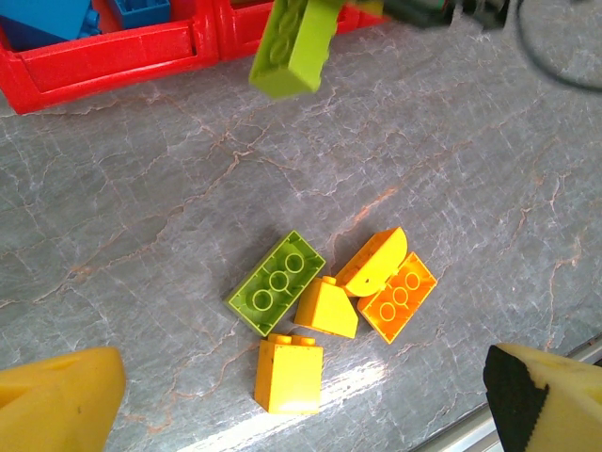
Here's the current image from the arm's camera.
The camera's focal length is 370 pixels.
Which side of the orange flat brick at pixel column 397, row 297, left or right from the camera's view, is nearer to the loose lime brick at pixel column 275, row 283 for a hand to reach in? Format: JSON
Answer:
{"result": "left"}
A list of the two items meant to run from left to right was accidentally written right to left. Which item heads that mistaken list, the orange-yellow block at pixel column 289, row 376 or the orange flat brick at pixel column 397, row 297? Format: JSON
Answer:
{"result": "the orange flat brick"}
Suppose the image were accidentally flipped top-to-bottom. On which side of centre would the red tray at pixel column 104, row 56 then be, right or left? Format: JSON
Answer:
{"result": "left"}
